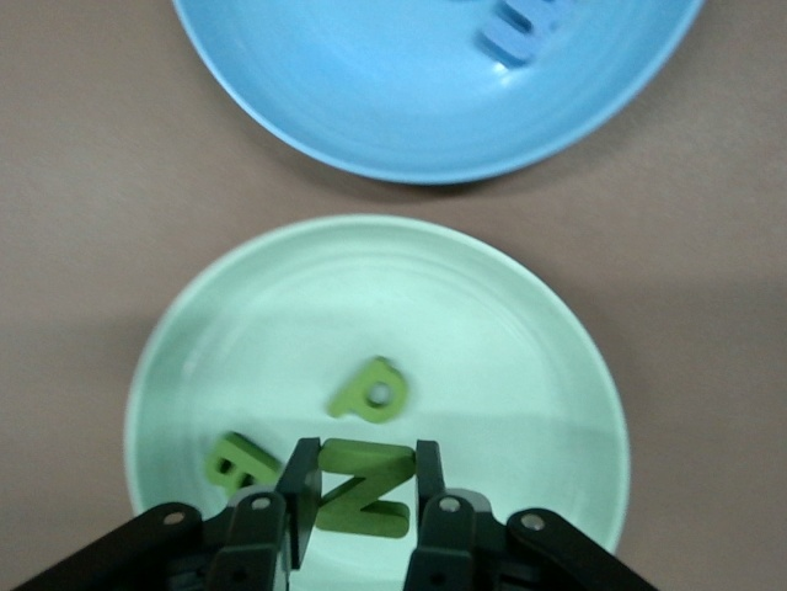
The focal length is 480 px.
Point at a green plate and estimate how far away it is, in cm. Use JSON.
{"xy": [250, 356], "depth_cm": 20.4}
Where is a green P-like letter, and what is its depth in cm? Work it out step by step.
Pixel: (375, 393)
Endpoints: (351, 379), (390, 419)
Size in the image = sqrt((390 - 351)^2 + (419 - 379)^2) = 56 px
Physical size ≈ 2.3 cm
Distance from the camera = focal length * physical size / size in the image = 480 * 2.3 / 56 = 19.7 cm
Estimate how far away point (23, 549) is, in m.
0.234
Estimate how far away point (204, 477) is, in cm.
21.1
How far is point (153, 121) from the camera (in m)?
0.203
